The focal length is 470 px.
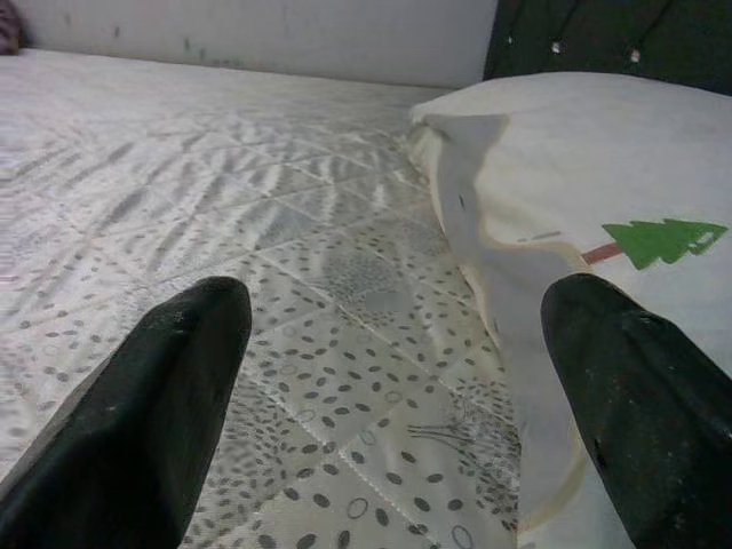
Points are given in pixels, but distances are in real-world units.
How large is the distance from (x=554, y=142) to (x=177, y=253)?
31.1 centimetres

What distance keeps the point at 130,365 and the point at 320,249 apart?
1.221ft

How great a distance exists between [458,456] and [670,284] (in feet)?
0.443

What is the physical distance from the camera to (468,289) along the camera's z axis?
1.322 feet

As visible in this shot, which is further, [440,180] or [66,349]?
[440,180]

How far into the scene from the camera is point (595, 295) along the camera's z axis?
87mm

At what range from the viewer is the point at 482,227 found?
341 mm

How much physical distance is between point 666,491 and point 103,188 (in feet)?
1.848

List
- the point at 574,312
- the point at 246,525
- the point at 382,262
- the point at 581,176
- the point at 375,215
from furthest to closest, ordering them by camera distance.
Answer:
the point at 375,215, the point at 382,262, the point at 581,176, the point at 246,525, the point at 574,312

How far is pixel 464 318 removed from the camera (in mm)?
365

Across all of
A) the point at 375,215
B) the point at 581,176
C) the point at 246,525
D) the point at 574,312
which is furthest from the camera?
the point at 375,215

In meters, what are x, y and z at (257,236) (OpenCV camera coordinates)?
(-0.105, -0.036, 0.443)

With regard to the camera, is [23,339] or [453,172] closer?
[23,339]

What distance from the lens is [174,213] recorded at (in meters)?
0.468

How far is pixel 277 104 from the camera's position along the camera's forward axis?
942 millimetres

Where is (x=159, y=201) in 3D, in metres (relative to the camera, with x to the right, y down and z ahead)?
(-0.219, -0.076, 0.489)

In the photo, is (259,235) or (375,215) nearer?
(259,235)

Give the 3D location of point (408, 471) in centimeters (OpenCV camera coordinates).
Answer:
(2.1, 10.1, 23.9)

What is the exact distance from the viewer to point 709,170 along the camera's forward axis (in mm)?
240

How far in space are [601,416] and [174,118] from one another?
32.97 inches

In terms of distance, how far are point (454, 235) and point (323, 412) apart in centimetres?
23.0

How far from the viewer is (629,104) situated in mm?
329

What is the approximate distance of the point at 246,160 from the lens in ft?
2.068
